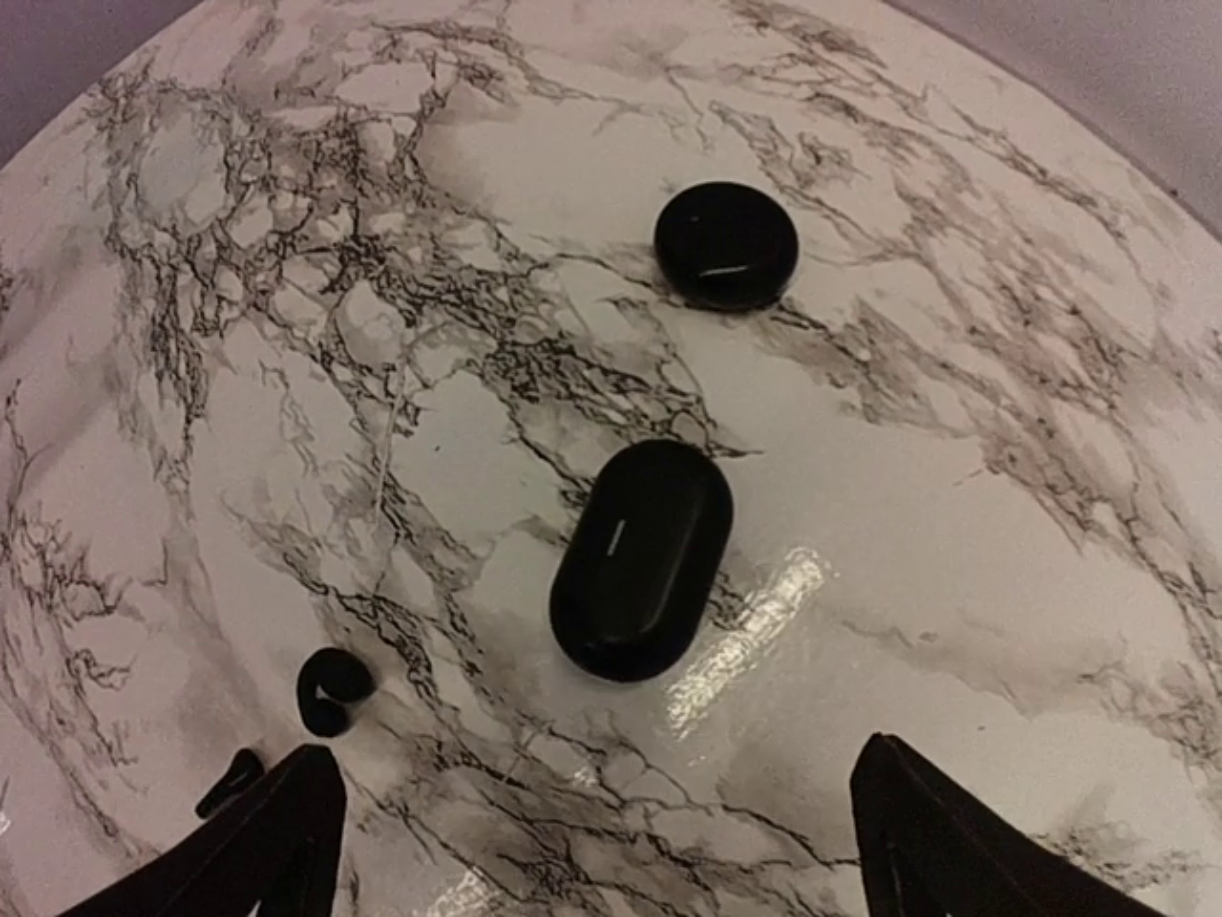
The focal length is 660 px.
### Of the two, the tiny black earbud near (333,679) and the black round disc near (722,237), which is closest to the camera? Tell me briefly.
The tiny black earbud, by the look of it.

